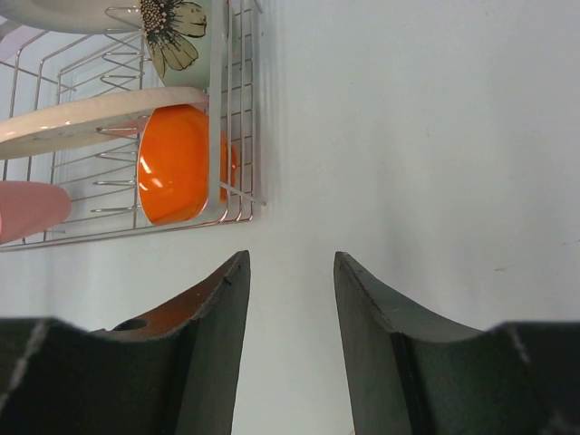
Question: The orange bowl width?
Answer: Maybe 0.049 m.

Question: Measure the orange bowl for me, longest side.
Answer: 0.087 m, roughly.

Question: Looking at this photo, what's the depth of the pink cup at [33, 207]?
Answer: The depth is 0.414 m.

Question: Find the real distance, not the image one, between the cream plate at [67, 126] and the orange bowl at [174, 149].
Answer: That's roughly 0.067 m.

